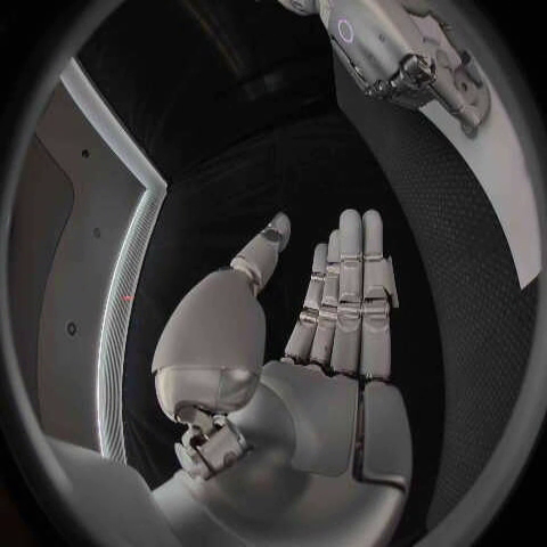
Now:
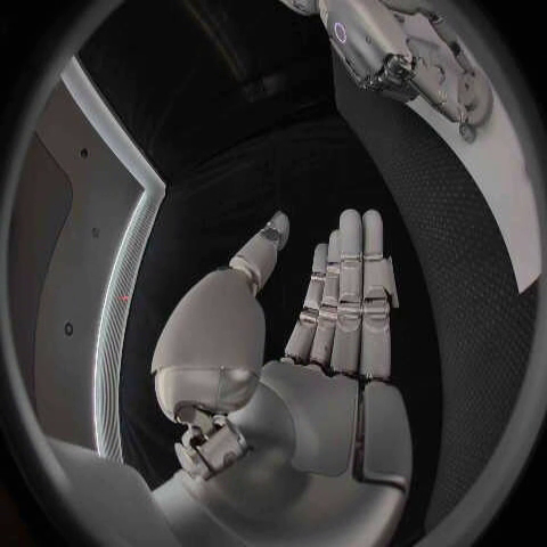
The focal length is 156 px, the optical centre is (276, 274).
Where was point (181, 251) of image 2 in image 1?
[182, 251]
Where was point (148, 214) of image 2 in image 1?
[149, 215]
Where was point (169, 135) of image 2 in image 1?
[169, 134]
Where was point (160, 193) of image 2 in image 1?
[161, 192]
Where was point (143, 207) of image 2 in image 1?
[144, 207]
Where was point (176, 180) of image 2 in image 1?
[176, 179]
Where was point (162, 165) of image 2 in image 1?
[163, 165]
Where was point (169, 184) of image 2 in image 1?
[170, 183]
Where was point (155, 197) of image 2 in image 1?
[157, 197]
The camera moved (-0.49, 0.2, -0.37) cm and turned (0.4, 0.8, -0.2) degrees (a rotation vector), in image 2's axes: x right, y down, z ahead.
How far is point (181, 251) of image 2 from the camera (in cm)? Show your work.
Same point in image 1: (182, 251)
Lens distortion: too large to triangulate
Estimated depth ≈ 82.7 cm
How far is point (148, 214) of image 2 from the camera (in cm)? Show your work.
Same point in image 1: (149, 215)
Lens distortion: too large to triangulate
Estimated depth ≈ 106.8 cm
